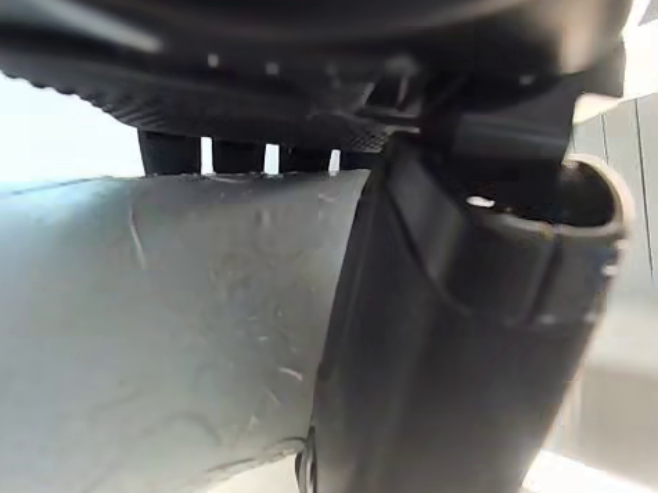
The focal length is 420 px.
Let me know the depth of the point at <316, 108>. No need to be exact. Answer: About 6 cm from the camera.
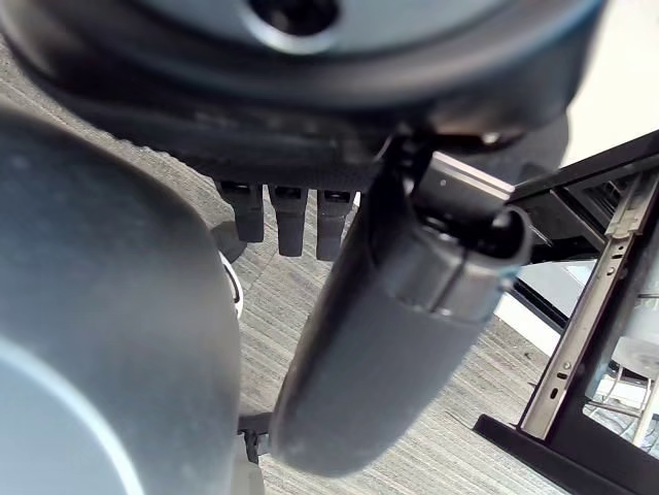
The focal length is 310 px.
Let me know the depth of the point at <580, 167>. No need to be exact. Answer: About 36 cm from the camera.
